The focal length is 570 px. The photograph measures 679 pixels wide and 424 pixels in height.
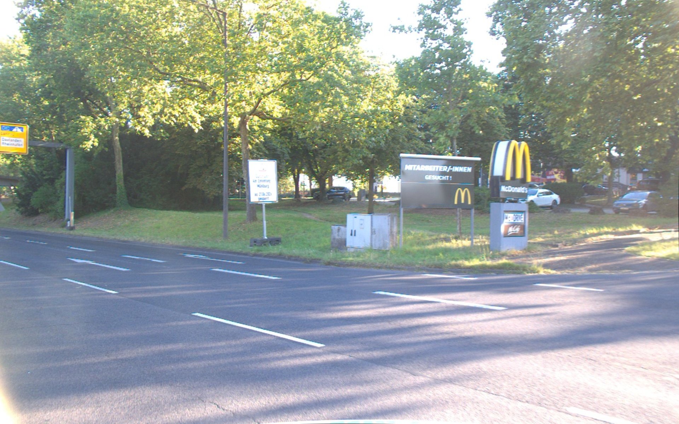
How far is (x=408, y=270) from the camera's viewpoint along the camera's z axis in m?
15.6

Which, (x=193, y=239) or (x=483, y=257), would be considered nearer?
(x=483, y=257)

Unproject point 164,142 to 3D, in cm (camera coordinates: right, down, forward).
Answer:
(-1425, -500, 4512)

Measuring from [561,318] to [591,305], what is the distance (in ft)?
5.07

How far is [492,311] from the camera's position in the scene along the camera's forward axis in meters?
8.94

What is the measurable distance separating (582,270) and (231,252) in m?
12.3

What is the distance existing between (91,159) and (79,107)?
15.9 feet

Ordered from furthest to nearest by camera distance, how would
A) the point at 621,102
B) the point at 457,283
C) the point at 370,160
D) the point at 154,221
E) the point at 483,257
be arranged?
the point at 154,221 > the point at 370,160 > the point at 621,102 > the point at 483,257 > the point at 457,283

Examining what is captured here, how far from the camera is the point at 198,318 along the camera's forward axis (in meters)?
8.45

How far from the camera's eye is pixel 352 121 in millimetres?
27748

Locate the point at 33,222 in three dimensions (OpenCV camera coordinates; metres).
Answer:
(-26.68, 1.12, 48.95)

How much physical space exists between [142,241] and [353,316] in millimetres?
21519

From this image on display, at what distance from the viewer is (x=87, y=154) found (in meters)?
47.2

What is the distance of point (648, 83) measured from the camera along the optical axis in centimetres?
2537

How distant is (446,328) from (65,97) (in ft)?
141

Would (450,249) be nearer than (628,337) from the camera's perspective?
No

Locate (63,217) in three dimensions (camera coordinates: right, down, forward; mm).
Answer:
(-21691, 688, 44027)

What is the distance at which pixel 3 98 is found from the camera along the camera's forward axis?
48865 millimetres

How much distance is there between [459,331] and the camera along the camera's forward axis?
732cm

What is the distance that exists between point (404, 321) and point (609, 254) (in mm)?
11106

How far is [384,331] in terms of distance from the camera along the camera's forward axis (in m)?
7.43

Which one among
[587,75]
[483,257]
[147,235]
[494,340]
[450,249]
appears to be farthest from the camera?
[147,235]

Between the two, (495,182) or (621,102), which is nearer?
(495,182)
